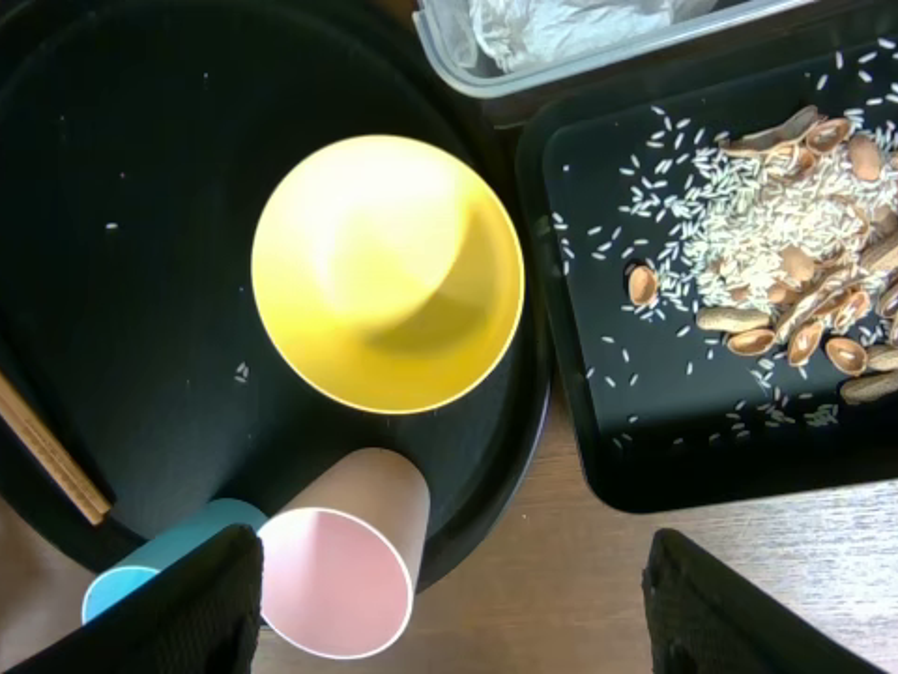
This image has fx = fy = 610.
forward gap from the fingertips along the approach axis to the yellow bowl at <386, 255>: 21.8cm.
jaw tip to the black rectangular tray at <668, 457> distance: 24.1cm.
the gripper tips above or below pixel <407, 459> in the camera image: Below.
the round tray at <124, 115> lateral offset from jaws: 16.9cm to the left.
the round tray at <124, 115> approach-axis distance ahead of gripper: 25.6cm.
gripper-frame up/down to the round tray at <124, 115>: 4.6cm up.
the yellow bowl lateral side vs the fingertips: Left.
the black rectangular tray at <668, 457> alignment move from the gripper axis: 11.0cm to the right, 11.3cm down.
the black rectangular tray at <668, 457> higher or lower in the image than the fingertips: Higher.
